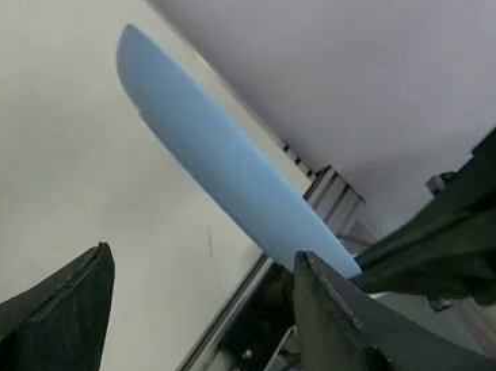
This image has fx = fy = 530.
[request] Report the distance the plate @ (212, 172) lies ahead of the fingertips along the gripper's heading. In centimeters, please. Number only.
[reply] 8.0
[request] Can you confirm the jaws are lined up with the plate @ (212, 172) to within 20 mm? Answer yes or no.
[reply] no
